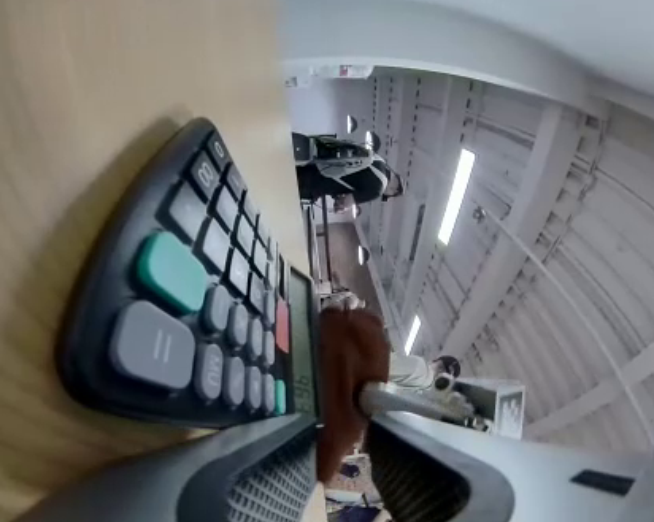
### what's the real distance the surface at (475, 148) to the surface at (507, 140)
60 cm

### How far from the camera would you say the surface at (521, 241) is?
195 cm

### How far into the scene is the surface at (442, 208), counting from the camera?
366 cm

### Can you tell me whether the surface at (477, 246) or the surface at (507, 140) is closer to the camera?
the surface at (507, 140)

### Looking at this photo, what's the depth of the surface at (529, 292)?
208 cm

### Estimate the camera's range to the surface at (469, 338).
308 cm

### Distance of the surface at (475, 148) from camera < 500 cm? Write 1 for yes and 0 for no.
1

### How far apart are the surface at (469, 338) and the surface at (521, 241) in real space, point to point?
178 cm

